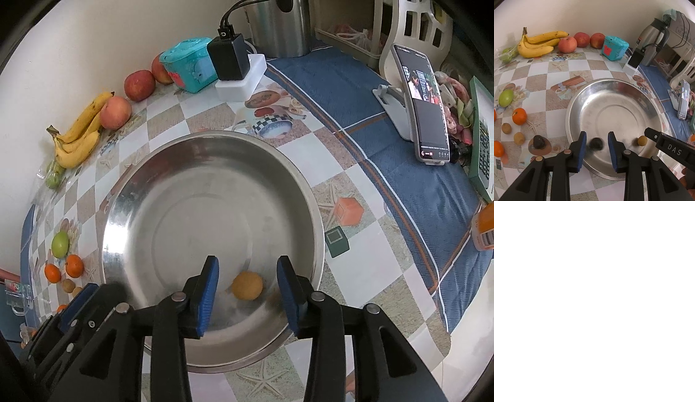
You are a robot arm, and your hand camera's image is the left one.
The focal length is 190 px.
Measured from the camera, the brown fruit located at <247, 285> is 14.5 centimeters away.
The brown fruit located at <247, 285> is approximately 2.5 centimeters in width.
